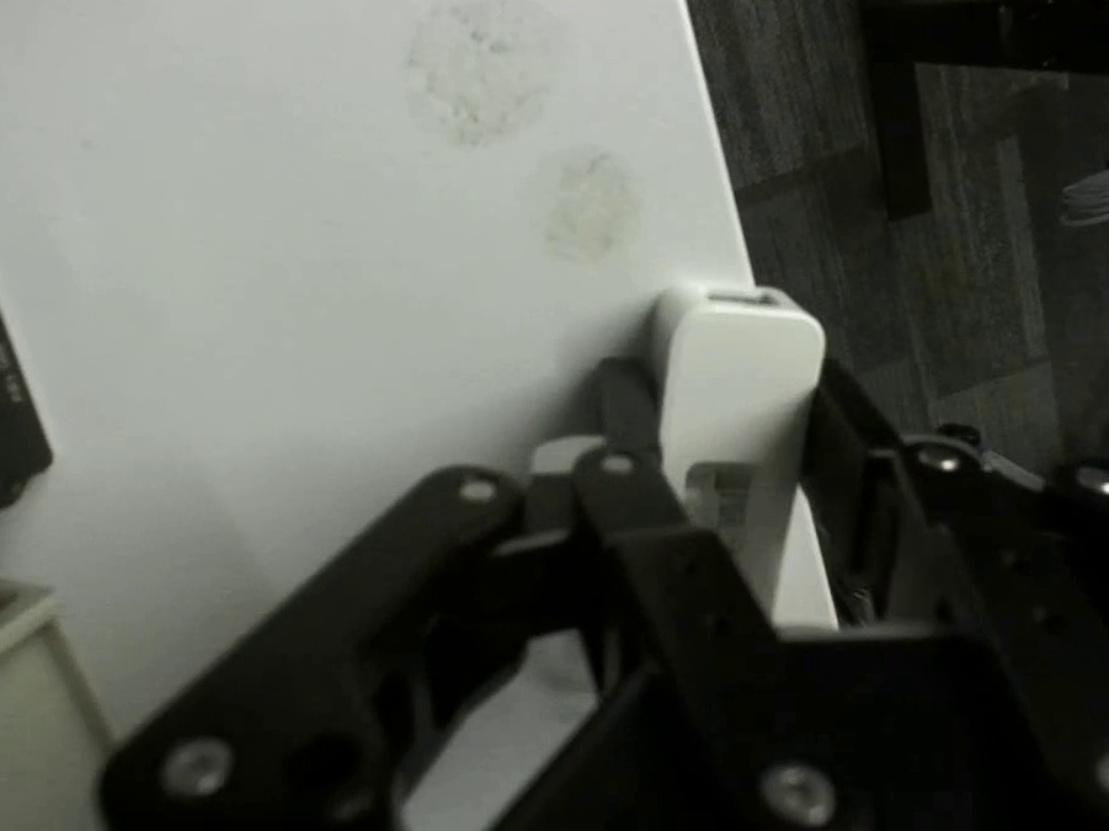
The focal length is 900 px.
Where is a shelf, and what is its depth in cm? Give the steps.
Location: (282, 228)
Endpoints: (5, 321), (708, 93)
Apparent size = √((708 − 5)² + (321 − 93)²) = 739 px
Real size ≈ 13.2 cm
Depth = focal length × real size ÷ apparent size = 900 × 13.2 ÷ 739 = 16.1 cm
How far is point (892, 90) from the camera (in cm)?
154.9
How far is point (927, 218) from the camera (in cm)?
161.0
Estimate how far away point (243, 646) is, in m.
0.090
